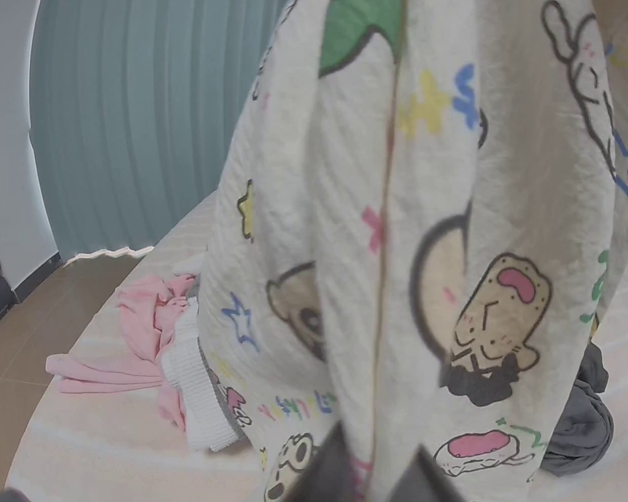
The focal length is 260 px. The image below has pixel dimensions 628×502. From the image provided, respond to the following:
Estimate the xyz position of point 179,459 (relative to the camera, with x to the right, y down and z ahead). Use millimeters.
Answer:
(-134, 183, 188)

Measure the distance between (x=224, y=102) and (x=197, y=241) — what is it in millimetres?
1021

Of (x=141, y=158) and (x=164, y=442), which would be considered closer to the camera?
(x=164, y=442)

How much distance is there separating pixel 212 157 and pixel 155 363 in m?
1.37

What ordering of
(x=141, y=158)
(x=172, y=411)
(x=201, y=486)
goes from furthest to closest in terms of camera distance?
(x=141, y=158) → (x=172, y=411) → (x=201, y=486)

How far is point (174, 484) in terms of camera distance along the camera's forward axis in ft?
0.54

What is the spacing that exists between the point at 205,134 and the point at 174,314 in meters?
1.36

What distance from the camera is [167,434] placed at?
0.21 meters

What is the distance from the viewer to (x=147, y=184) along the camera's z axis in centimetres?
146.8

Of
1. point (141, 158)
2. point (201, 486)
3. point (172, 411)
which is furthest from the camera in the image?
point (141, 158)

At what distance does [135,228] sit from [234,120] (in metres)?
0.92

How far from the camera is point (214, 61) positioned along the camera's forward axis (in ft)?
3.96

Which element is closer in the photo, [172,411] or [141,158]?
[172,411]

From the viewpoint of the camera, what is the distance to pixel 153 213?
155.2cm

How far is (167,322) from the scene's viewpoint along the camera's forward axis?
285 millimetres

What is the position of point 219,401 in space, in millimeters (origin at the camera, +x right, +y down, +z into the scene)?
(-77, 112, 180)

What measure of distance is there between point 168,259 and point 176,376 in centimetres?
44.1

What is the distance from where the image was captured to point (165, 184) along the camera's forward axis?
1.48m

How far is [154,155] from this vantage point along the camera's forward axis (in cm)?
139.7

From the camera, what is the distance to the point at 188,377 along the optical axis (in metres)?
0.18

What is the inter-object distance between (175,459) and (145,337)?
147 mm

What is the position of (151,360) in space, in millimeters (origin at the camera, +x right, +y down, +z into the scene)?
(-201, 123, 280)
